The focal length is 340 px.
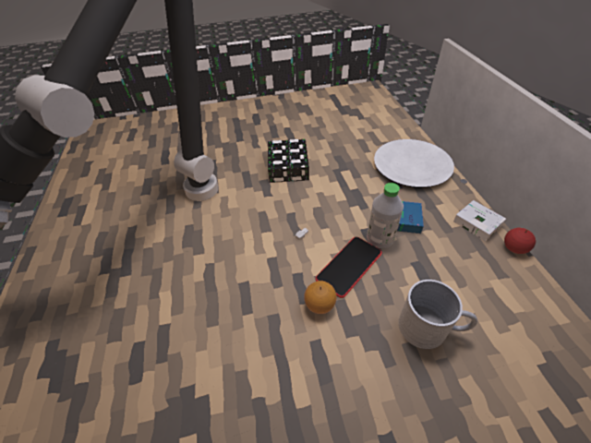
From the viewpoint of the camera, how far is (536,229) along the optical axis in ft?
3.487

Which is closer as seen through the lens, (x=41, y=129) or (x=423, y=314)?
(x=41, y=129)

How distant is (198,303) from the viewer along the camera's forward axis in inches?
28.03

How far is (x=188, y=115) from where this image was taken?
0.784m

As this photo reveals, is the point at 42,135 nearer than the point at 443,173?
Yes

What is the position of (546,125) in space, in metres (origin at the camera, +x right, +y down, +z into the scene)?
(0.718, -0.276, 0.965)

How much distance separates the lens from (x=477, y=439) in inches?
20.82

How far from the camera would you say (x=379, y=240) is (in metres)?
0.773

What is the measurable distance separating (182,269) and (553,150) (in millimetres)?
1056

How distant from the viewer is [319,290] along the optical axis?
2.144 ft

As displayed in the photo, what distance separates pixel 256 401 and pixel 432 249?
0.502m

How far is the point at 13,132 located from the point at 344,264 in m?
0.624

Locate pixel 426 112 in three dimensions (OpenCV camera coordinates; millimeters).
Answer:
(604, -506, 1557)

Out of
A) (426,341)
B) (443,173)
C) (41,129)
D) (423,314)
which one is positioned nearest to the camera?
(41,129)

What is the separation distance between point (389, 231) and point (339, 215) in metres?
0.159

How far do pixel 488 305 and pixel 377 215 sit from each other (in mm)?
285

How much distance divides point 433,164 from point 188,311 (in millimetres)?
776

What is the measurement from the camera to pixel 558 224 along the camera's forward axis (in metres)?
0.985

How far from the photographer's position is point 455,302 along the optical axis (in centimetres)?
60.0

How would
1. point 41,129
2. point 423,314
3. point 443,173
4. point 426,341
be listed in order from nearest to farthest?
1. point 41,129
2. point 426,341
3. point 423,314
4. point 443,173

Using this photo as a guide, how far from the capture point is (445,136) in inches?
56.86

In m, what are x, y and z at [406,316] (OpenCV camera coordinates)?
(0.201, 0.171, 0.608)
